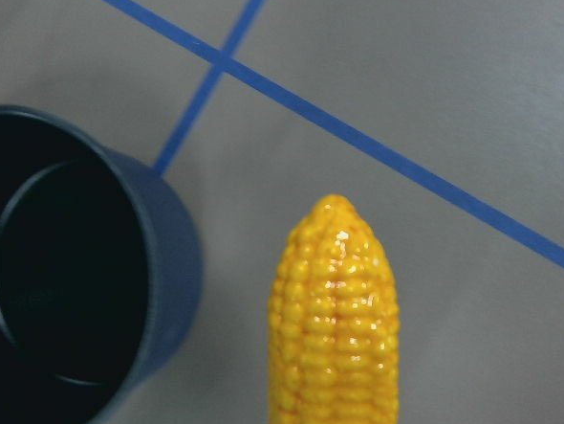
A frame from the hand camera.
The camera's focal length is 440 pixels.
Operator: If you measured from the camera, would the spot at (294, 237) or the spot at (500, 78) be closer?
Robot: The spot at (294, 237).
Operator: How far is the pot at (64, 276) from the spot at (13, 285) (cm)?
Robot: 3.9 centimeters.
Operator: Now find how far the spot at (126, 123) is from the spot at (285, 6). I need it in cm.
Robot: 13.4 centimeters.
Operator: Compute the depth of the pot at (64, 276) in camera coordinates. I need it in cm.
Robot: 30.4 centimeters.
